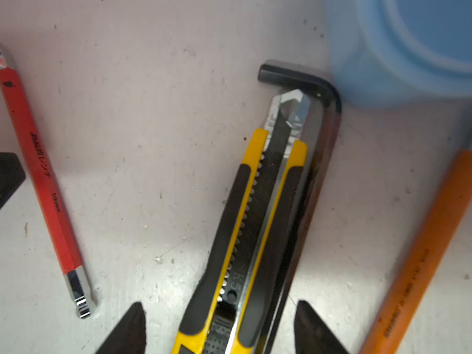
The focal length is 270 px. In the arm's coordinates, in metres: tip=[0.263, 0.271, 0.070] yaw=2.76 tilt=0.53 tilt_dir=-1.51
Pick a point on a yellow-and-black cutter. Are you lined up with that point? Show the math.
Yellow-and-black cutter: at (220, 325)
Going straight down, the gripper lands at: (233, 270)
Error right in the picture ~ -0.006 m
Error up in the picture ~ -0.024 m
Picture right, in the arm's axes = (cos(yaw), sin(yaw)) = (cos(2.76), sin(2.76)) = (-0.928, 0.372)
Picture up, in the arm's axes = (-sin(yaw), cos(yaw)) = (-0.372, -0.928)
Move = error right * picture right + error up * picture up = -0.006 * (-0.928, 0.372) + (-0.024) * (-0.372, -0.928) = (0.014, 0.020) m
New position = tip + move = (0.263, 0.271) + (0.014, 0.020) = (0.277, 0.291) m
Distance to move = sqrt(0.014**2 + 0.020**2) = 0.024 m
Lined up (within 0.02 m)? 0.024 >= 0.02, so no
